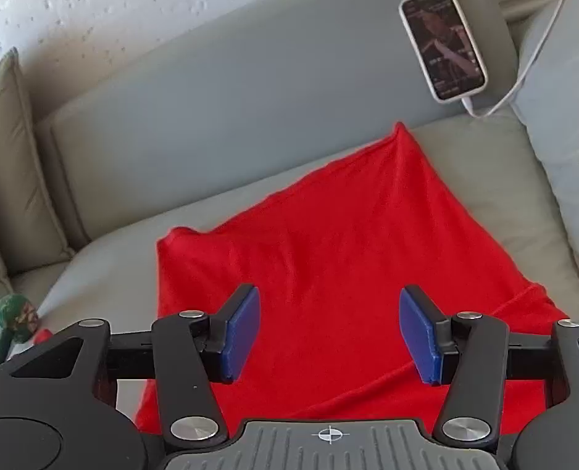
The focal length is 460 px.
phone in view: yep
pixel x=510, y=156 distance to camera: 0.485 metres
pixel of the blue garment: not in the image
